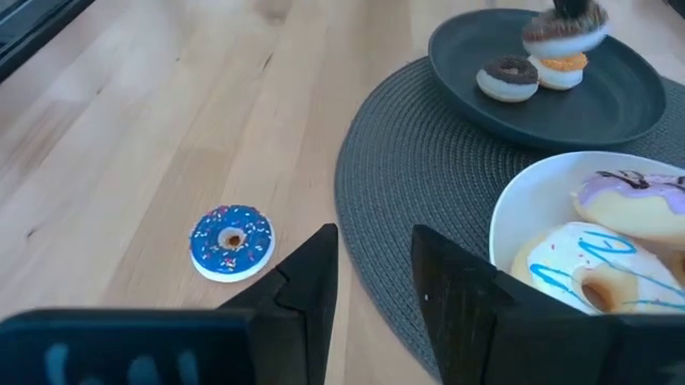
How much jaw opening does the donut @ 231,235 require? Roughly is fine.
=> Approximately 5 cm.
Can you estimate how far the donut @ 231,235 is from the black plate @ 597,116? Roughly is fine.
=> Looks like 30 cm.
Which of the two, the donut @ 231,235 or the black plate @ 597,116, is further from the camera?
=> the black plate
